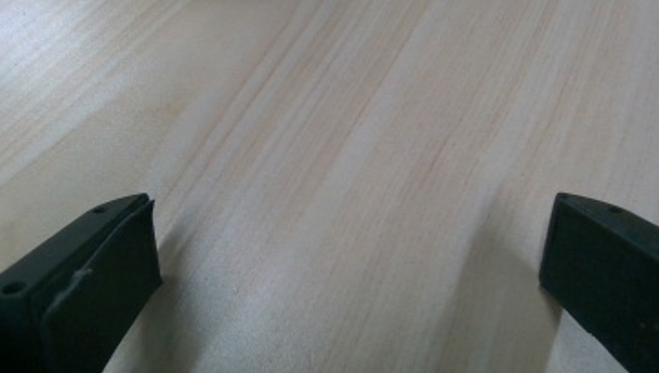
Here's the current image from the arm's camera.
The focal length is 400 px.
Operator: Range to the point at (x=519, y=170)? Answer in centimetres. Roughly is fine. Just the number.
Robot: 11
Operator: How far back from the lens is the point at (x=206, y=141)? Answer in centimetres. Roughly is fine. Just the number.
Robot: 11
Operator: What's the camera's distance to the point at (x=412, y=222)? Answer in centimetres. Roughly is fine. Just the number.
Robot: 10
